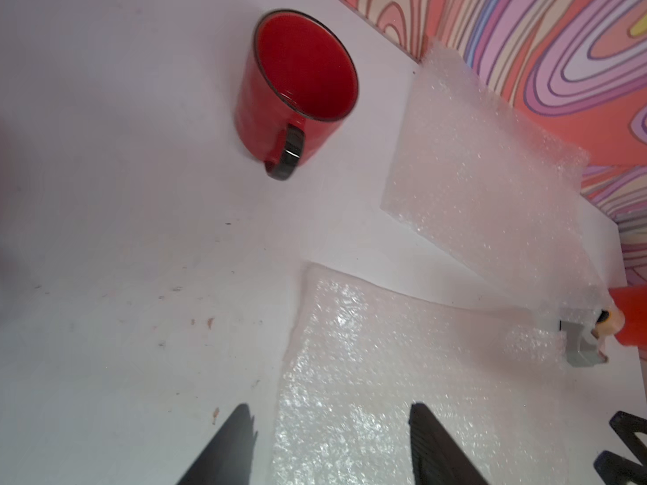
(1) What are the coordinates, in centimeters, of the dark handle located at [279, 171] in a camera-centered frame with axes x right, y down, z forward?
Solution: (-3.7, -5.9, 22.4)
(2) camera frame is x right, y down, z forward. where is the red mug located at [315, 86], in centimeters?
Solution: (-1.3, -14.8, 28.0)
